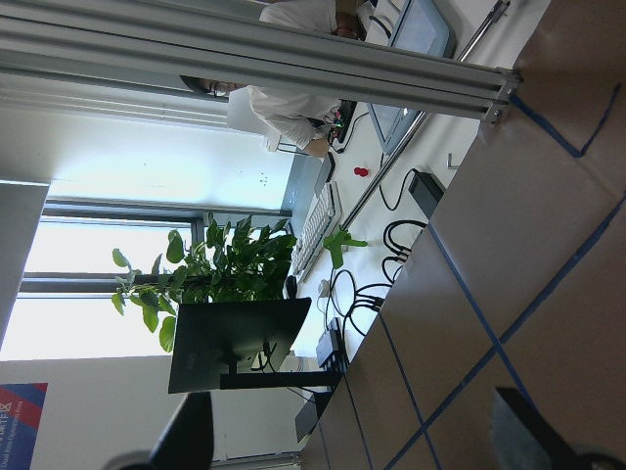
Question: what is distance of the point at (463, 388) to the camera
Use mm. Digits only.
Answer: 659

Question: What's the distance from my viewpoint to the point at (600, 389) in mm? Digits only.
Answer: 455

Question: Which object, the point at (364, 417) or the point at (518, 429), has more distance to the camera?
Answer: point at (364, 417)

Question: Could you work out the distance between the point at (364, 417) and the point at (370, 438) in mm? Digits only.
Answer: 43

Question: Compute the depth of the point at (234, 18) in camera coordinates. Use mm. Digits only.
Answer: 456

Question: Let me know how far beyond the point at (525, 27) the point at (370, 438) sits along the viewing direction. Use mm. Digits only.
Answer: 277

